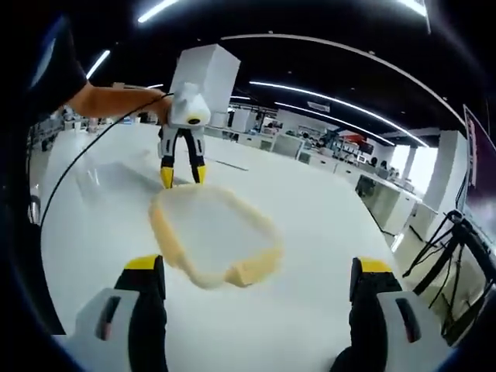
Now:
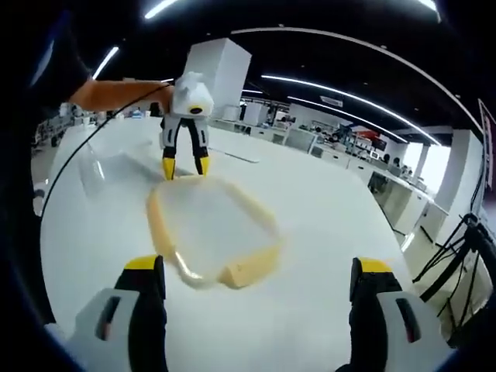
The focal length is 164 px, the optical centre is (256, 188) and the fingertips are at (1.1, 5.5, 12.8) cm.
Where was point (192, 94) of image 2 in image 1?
[191, 106]
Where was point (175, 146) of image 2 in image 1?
[173, 156]
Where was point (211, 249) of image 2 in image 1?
[215, 252]
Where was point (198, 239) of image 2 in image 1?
[202, 244]
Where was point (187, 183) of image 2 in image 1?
[186, 191]
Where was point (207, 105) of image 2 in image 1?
[205, 116]
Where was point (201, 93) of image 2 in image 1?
[199, 104]
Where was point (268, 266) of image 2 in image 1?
[270, 267]
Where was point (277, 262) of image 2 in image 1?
[277, 264]
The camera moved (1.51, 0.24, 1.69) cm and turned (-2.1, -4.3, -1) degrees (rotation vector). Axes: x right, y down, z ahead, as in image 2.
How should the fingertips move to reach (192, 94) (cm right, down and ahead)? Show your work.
Match in image 1: (191, 106)
Lens distortion: too large to triangulate
Estimated depth ~ 22.6 cm
Right of the camera ~ -10.6 cm
Down from the camera ~ -15.7 cm
Offset = (right, down, depth) - fingertips = (-10.6, -15.7, 22.6) - (1.1, 5.5, 12.8) = (-11.7, -21.2, 9.8) cm
Between the fingers? no
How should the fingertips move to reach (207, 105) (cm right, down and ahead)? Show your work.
Match in image 1: (205, 116)
Lens distortion: large, but it has little effect on this depth
Without the rotation = (205, 116) rotated by (2.1, 4.3, 1) degrees = (219, 109)
Shift in x = 219 - 207 = 12 px
Pixels from centre = 219 - 256 = -37 px
Depth = (focal length * move right - pixels from centre * move ahead) / shift = (164 * 1.51 - (-37) * 1.69) / 12 = (247.64 - (-62.53)) / 12 = 310.17 / 12 = 25.8 cm
Right of the camera ~ -8.8 cm
Down from the camera ~ -14.9 cm
Offset = (right, down, depth) - fingertips = (-8.8, -14.9, 25.8) - (1.1, 5.5, 12.8) = (-9.9, -20.4, 13.0) cm
Between the fingers? no
